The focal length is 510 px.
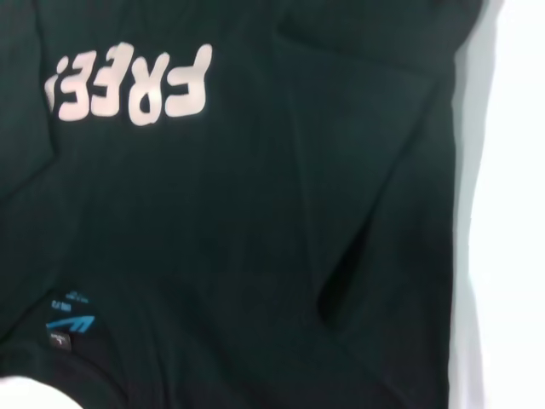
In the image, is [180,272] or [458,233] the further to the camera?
[180,272]

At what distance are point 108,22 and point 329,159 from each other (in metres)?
0.234

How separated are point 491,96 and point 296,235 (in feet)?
0.363

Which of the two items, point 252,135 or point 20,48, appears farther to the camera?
point 20,48

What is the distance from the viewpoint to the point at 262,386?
256 millimetres

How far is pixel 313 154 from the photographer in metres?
0.262

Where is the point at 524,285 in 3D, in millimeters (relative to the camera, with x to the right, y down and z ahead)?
(98, 32, 207)

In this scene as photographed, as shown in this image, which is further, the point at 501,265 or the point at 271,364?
the point at 271,364

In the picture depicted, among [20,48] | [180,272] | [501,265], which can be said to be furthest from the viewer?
[20,48]

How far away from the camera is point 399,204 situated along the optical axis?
23.1 centimetres

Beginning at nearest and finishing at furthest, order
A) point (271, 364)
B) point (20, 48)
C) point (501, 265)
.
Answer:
point (501, 265) → point (271, 364) → point (20, 48)

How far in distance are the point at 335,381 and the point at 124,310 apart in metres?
0.147

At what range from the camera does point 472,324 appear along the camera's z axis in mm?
214

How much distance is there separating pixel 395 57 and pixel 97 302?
23.4 centimetres

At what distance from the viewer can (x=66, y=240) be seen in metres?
0.364

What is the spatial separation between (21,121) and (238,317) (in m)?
0.271

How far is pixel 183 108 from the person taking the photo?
328 mm

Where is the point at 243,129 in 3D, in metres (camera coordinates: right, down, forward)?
(-0.019, -0.044, 0.298)

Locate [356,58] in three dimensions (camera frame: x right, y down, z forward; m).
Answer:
(0.039, -0.072, 0.254)

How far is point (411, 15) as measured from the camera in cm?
24.5

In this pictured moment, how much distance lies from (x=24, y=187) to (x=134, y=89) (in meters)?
0.128

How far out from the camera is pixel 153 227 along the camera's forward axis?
1.054ft

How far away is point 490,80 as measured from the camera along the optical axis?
231mm
